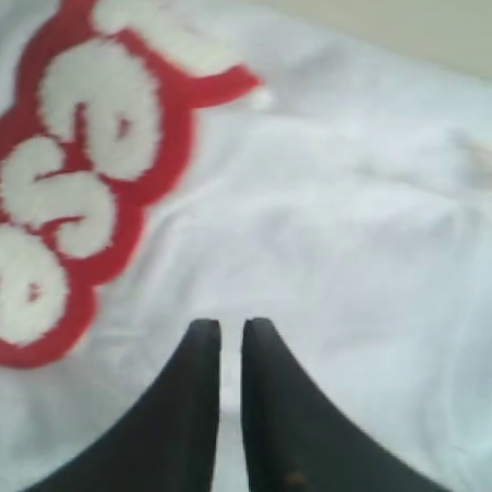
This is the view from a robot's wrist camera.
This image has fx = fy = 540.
The lateral offset of the cloth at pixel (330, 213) from the gripper fingertips is 40 mm to the right.
In this image, the depth of the cloth is roughly 207 mm.
